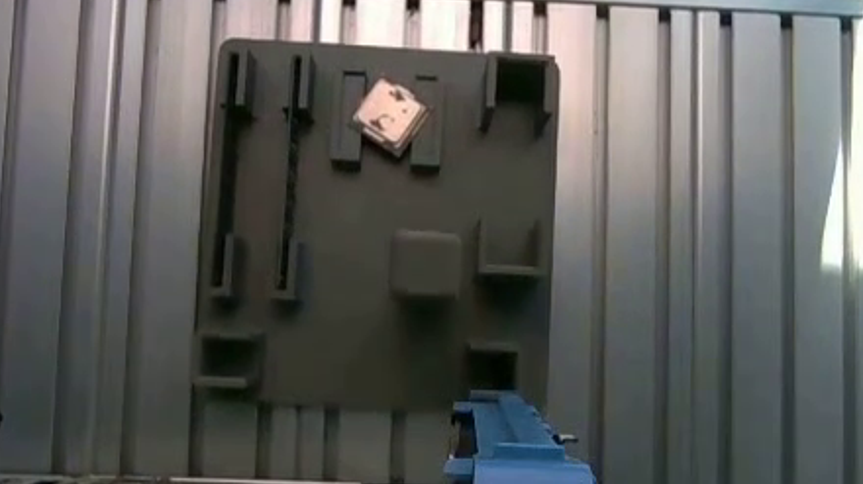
The small chip at pixel (389, 118) has a depth from the camera of 18 inches.
